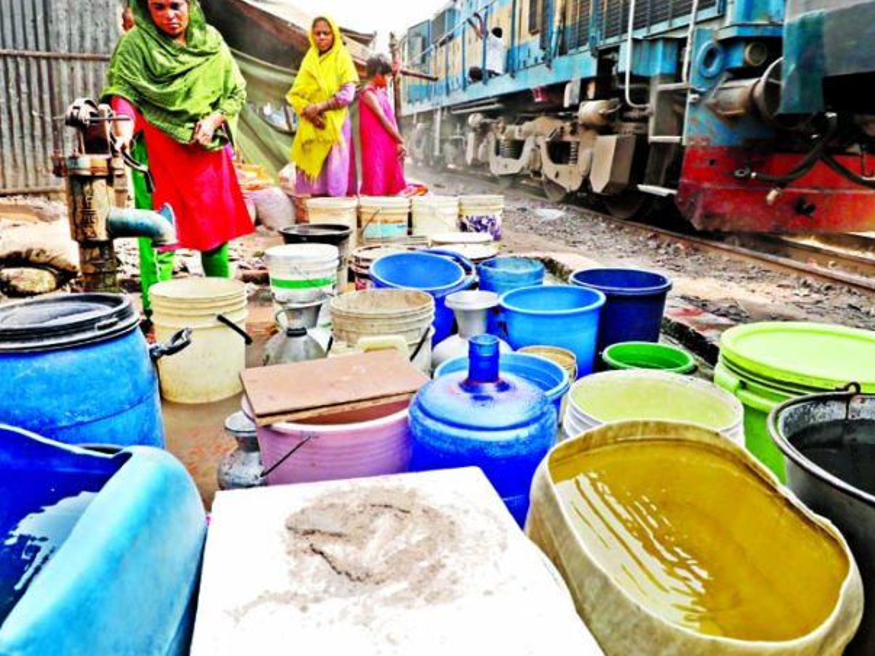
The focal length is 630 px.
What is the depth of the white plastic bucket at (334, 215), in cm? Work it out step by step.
Opposite edges: (305, 214), (358, 215)
Real size ≈ 38.9 cm
Apparent size = √((358 - 305)² + (215 - 214)²) = 53 px
Depth = focal length · real size / apparent size = 630 · 38.9 / 53 = 462.4 cm
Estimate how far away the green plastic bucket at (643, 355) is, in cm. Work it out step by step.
Opposite edges: (601, 353), (695, 359)
Real size ≈ 40.2 cm
Apparent size = √((695 - 601)² + (359 - 353)²) = 94 px
Depth = focal length · real size / apparent size = 630 · 40.2 / 94 = 269.4 cm
